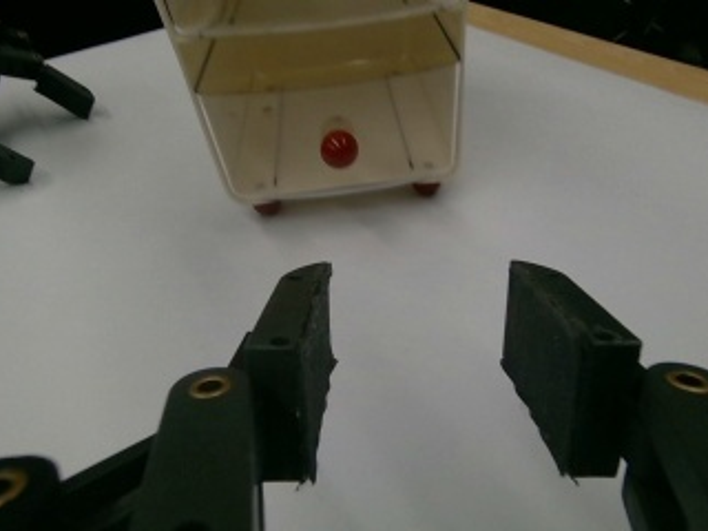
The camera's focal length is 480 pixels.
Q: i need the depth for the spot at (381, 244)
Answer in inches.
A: 10 in
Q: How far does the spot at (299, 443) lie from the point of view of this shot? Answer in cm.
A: 7 cm
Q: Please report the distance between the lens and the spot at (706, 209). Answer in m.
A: 0.25 m
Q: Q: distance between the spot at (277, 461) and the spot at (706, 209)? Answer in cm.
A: 27 cm
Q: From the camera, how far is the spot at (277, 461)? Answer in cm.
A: 8 cm
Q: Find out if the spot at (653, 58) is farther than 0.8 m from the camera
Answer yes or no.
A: No
